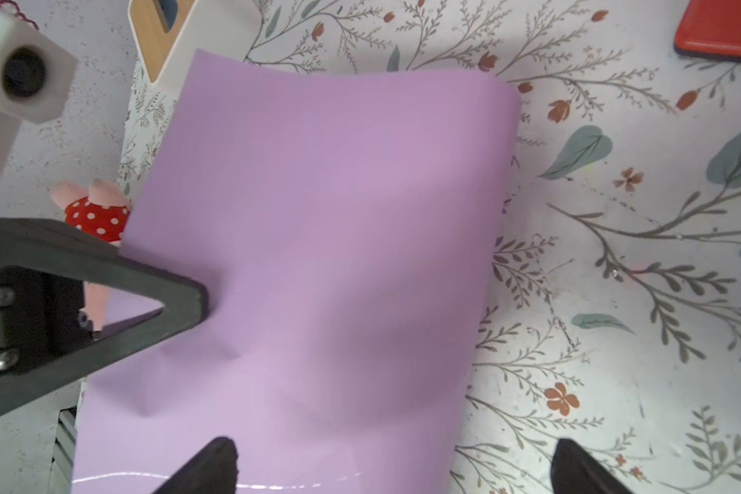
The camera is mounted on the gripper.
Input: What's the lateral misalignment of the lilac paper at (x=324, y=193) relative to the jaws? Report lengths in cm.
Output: Lining my fingers up with the lilac paper at (x=324, y=193) takes a sideways move of 3.1 centimeters left.
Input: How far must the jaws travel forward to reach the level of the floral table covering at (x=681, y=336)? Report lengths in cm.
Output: Along the gripper's pointing direction, the floral table covering at (x=681, y=336) lies ahead of the fingertips by 5.6 centimeters.
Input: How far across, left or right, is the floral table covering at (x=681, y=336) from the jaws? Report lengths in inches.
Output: The side offset from the fingertips to the floral table covering at (x=681, y=336) works out to 4.8 inches right.
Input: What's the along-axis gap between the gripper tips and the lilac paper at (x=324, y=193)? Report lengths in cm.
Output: Measured along the approach axis, the fingertips are short of the lilac paper at (x=324, y=193) by 8.1 centimeters.
